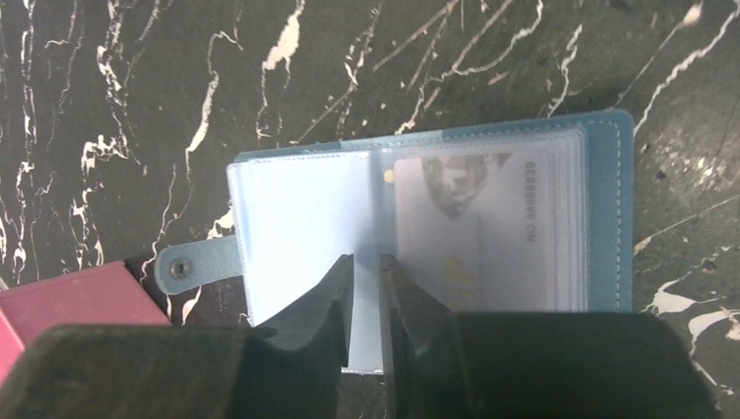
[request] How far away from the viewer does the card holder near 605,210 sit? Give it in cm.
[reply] about 11.6 cm
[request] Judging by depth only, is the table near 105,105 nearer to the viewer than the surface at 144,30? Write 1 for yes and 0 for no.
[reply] 0
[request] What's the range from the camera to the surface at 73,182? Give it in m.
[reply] about 0.285 m
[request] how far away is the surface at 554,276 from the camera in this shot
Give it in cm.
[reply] about 12.0 cm
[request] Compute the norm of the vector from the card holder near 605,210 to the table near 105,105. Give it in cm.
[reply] about 28.7 cm
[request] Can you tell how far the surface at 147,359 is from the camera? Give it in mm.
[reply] about 32 mm
